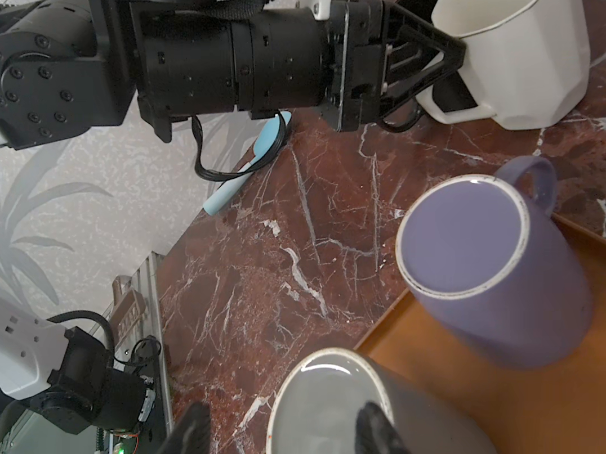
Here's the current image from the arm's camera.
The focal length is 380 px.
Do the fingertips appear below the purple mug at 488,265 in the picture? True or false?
True

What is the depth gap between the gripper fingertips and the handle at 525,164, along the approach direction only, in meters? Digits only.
0.154

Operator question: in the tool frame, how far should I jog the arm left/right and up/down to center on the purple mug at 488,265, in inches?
4.3 to the right and 1.0 down

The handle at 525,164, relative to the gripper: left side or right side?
right

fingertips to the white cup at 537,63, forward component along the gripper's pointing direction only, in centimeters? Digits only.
20.0

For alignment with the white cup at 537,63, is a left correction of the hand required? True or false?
False

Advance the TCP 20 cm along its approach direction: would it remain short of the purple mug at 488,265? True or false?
False

